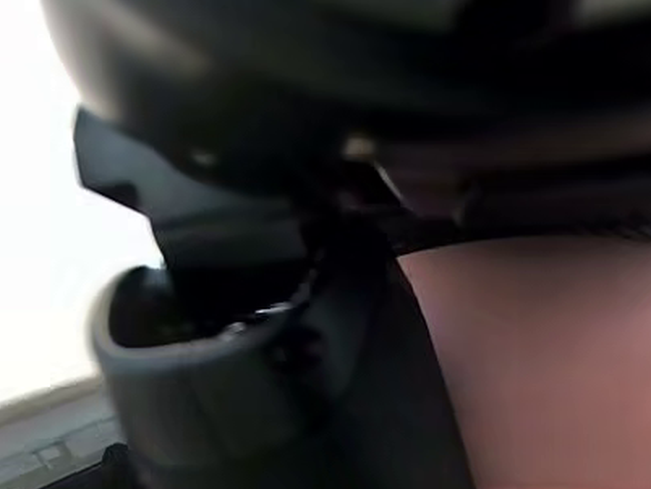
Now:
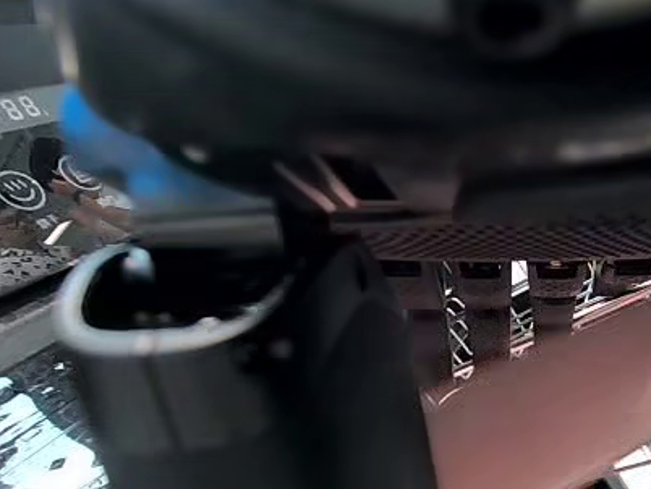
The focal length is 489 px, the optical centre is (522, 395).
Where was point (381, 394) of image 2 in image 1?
on the gripper
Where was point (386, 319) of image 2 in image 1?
on the gripper
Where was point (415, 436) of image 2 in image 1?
on the gripper
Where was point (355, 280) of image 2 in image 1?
on the gripper
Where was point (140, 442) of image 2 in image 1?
on the gripper
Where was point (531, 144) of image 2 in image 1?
on the gripper
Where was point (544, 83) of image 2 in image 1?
on the gripper
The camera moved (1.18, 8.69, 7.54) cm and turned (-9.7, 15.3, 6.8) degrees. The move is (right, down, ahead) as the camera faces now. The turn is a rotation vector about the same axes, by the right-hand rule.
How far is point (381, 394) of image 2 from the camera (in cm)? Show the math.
In image 1: it moves with the camera, so can't triangulate
Depth ≈ 6.1 cm
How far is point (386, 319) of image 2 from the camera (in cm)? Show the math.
In image 1: it moves with the camera, so can't triangulate
Depth ≈ 6.4 cm
